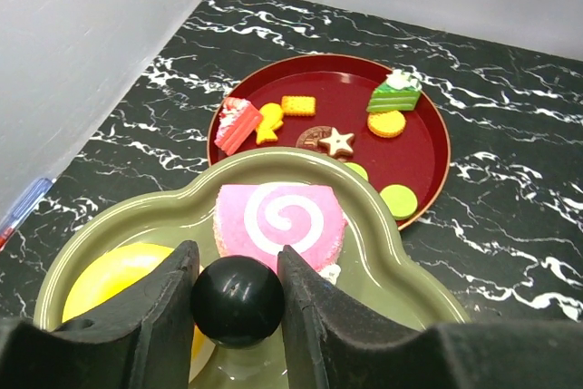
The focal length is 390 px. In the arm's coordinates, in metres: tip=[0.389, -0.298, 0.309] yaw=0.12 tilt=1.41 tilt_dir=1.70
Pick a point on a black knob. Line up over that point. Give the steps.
Black knob: at (236, 303)
Where the gripper would land: (267, 363)
Error right in the image ≈ 0.003 m
Error up in the image ≈ -0.028 m, ignoring height (the point only appears above the landing spot because of the viewpoint)
Image right, in the arm's axes = (cos(yaw), sin(yaw)) = (cos(0.12), sin(0.12)) = (0.993, 0.120)
Image up, in the arm's axes = (-sin(yaw), cos(yaw)) = (-0.120, 0.993)
Move = error right * image right + error up * image up = 0.003 * (0.993, 0.120) + (-0.028) * (-0.120, 0.993) = (0.006, -0.027) m
Target = tip + move = (0.389, -0.298) + (0.006, -0.027) = (0.395, -0.325) m
Length of the move = sqrt(0.006^2 + (-0.027)^2) = 0.028 m
Lined up before moving (within 0.02 m)? 0.028 >= 0.02, so no
